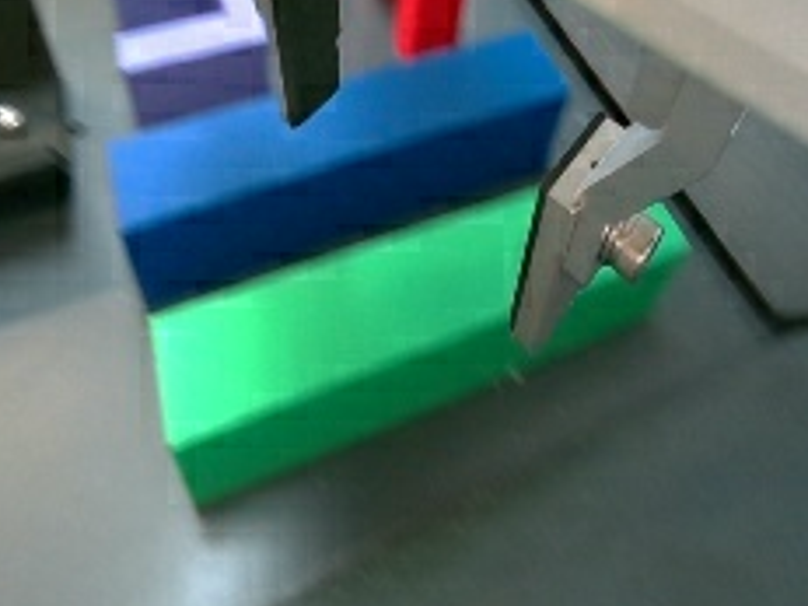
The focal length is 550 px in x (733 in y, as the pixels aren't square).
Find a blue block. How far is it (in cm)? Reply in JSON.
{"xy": [211, 201], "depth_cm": 20.5}
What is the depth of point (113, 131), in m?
0.27
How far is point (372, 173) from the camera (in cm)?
23.1
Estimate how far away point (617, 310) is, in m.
0.23
